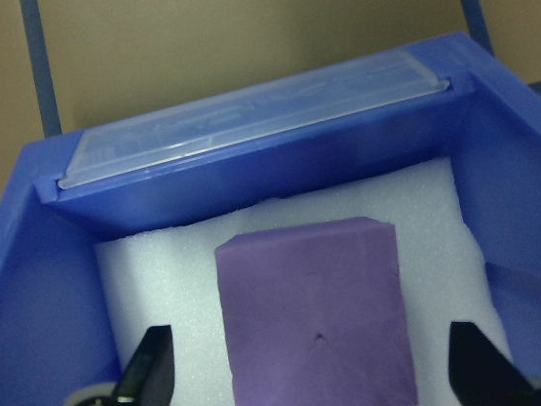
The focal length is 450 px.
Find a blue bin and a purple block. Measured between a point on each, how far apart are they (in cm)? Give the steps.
Blue bin: pixel (251, 172), depth ≈ 18.9 cm
Purple block: pixel (314, 309), depth ≈ 14.4 cm
Difference across the image ≈ 4.9 cm
Depth difference = 18.9 − 14.4 = 4.5 cm
Distance = √(difference across the image² + depth difference²) = √(4.9² + 4.5²) = 6.7 cm
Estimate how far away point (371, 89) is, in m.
0.18
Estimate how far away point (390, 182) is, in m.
0.21
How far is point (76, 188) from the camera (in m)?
0.17
